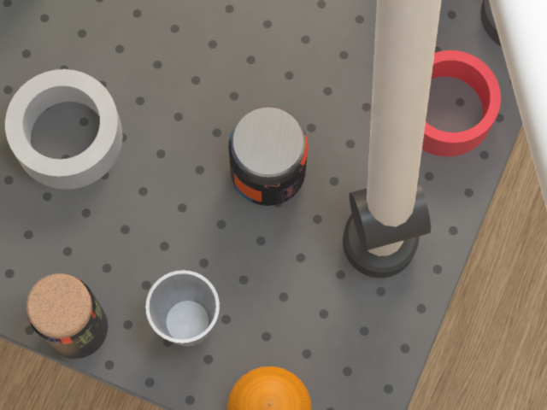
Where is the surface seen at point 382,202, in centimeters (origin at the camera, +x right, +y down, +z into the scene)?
(9.4, -0.3, 118.1)

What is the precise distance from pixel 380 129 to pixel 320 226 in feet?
1.04

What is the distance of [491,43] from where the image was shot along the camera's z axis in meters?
1.42

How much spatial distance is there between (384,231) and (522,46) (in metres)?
0.56

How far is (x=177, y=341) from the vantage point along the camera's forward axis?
4.111ft

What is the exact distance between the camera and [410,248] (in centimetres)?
132.9

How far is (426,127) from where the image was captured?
1346 millimetres

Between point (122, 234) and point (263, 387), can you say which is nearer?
point (263, 387)

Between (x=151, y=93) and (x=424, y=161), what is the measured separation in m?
0.29

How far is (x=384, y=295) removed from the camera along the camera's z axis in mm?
1352

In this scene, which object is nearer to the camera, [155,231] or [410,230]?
[410,230]

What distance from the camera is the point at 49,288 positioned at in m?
1.22

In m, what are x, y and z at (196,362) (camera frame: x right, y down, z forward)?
(-0.075, 0.154, 1.334)

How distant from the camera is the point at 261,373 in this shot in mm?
1271

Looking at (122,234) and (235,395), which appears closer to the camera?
(235,395)

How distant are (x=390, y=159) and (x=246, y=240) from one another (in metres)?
0.30

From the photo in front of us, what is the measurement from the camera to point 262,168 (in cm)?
127.8

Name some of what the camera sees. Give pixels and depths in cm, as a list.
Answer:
- cup [183, 307]: 134.4 cm
- jar [67, 316]: 121.7 cm
